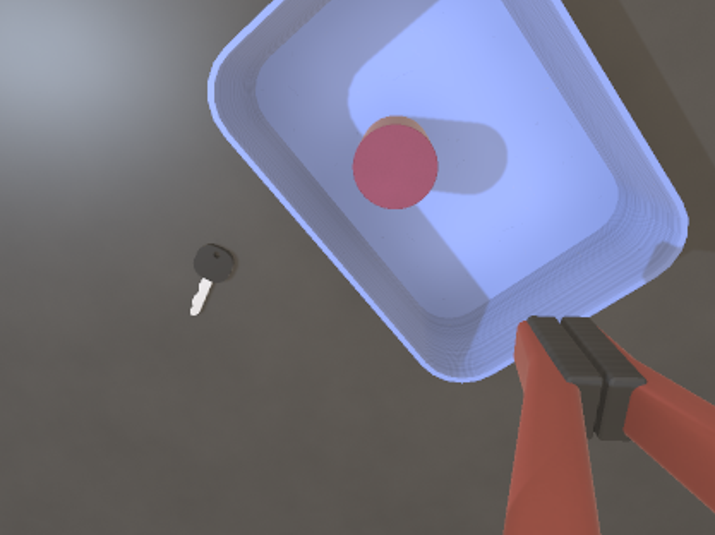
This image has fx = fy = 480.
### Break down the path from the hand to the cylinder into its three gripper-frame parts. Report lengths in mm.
37 mm left, 31 mm up, 85 mm forward.

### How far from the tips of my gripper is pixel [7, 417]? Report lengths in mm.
344 mm.

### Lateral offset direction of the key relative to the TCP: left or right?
Left.

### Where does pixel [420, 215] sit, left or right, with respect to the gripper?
Left.

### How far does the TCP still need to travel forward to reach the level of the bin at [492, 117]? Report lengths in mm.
128 mm.

